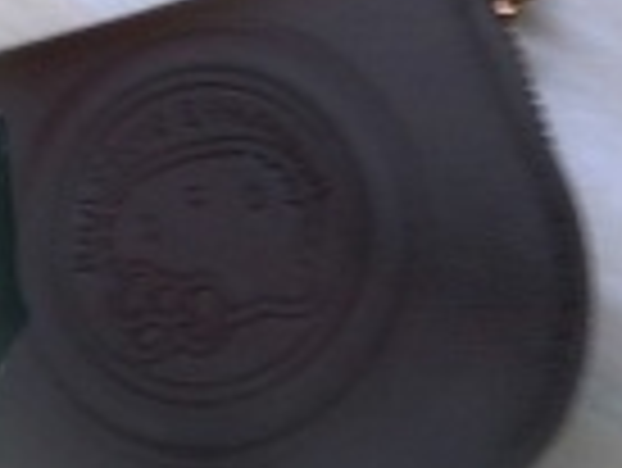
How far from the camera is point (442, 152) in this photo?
0.14m

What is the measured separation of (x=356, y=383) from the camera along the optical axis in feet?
0.46

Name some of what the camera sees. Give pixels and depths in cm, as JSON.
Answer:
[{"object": "brown leather pouch", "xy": [279, 293], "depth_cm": 14.2}]

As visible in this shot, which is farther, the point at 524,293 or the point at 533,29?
the point at 533,29

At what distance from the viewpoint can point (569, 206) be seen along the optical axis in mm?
136

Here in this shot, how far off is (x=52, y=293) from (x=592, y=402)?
0.277 feet

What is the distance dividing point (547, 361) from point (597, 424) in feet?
0.09

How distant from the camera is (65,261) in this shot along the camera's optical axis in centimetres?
14.8

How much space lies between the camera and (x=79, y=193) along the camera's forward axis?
0.488ft

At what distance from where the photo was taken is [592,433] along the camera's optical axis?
0.16m

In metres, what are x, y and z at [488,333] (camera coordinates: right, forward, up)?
(0.024, 0.136, -0.013)

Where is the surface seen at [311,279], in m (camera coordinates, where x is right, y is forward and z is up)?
(0.000, 0.141, -0.006)

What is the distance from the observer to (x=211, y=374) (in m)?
0.14

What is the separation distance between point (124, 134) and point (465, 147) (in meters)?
0.05

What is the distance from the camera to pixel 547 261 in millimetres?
135

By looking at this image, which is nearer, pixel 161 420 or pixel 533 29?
pixel 161 420

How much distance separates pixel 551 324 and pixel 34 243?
76mm
